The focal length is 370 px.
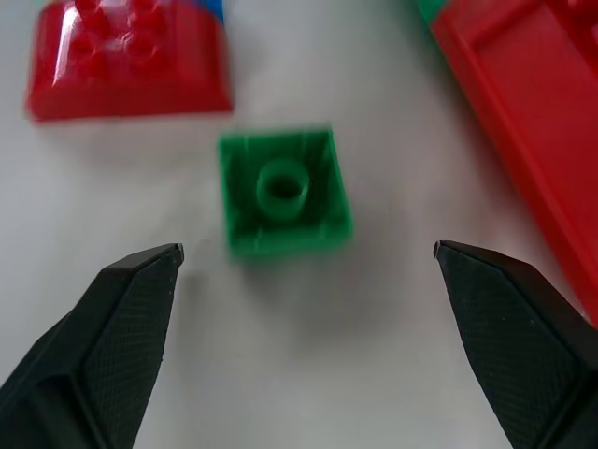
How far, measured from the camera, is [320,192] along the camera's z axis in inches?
4.28

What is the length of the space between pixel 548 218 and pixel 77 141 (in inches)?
5.78

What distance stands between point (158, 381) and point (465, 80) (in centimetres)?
12.4

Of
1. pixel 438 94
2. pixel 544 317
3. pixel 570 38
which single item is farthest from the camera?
pixel 438 94

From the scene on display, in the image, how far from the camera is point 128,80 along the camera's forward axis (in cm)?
10.7

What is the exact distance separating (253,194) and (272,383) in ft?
0.17

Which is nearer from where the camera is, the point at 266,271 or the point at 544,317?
the point at 544,317

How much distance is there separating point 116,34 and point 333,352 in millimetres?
112

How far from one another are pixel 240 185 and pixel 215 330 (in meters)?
0.04

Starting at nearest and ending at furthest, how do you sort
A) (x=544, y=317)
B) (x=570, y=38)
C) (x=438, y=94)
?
(x=544, y=317)
(x=570, y=38)
(x=438, y=94)

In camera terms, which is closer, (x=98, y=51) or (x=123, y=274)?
(x=123, y=274)

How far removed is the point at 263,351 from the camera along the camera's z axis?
0.344 feet

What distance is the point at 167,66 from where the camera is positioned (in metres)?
0.11

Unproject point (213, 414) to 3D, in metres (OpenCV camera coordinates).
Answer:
(-0.021, 0.050, 0.095)

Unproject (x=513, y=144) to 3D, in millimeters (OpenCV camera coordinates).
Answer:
(63, -23, 107)

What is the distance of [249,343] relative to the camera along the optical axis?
10.5 centimetres

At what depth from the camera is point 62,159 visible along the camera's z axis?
0.12 m

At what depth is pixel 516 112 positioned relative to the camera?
0.348 feet

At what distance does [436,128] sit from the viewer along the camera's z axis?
0.431 ft

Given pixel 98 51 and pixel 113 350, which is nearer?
pixel 113 350

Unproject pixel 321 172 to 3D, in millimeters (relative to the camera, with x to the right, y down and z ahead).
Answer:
(8, -15, 109)

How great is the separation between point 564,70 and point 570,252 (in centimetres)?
4.9

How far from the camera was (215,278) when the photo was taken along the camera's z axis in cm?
11.0
